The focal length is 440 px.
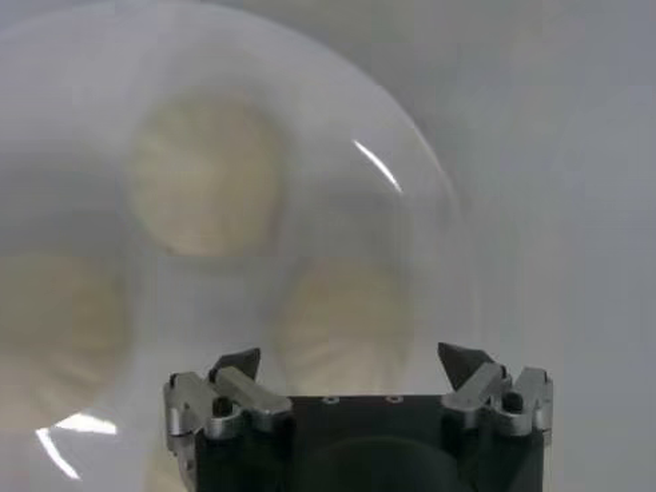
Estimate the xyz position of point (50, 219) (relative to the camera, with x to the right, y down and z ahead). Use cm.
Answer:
(-13.7, -1.3, 21.6)

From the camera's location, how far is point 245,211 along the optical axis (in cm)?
24.3

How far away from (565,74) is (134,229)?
0.311 meters

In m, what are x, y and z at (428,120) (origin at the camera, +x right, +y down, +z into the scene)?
(0.065, -0.080, 0.285)

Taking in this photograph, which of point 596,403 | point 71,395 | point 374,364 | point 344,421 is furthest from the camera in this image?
point 596,403

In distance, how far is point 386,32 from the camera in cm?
28.1

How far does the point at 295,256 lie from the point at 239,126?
0.077 m

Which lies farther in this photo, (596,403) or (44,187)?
(596,403)

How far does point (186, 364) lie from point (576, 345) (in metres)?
0.263

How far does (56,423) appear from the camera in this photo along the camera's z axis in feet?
0.697

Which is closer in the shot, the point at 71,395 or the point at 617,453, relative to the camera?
the point at 71,395

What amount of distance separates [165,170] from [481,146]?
20.1 cm

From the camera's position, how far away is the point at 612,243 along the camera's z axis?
0.322 metres

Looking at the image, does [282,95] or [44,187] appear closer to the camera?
[44,187]

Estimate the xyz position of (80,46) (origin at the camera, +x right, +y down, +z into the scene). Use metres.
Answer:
(-0.119, -0.096, 0.212)

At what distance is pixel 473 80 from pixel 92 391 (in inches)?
11.56

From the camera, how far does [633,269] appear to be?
1.071 feet

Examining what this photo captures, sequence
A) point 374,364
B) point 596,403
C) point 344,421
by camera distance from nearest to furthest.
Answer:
point 344,421 → point 374,364 → point 596,403

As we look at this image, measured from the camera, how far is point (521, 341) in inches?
11.58

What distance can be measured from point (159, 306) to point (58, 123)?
0.336ft

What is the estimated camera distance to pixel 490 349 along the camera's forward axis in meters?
0.287

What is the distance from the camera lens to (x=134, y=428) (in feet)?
0.730

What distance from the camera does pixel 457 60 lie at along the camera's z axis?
0.294 meters
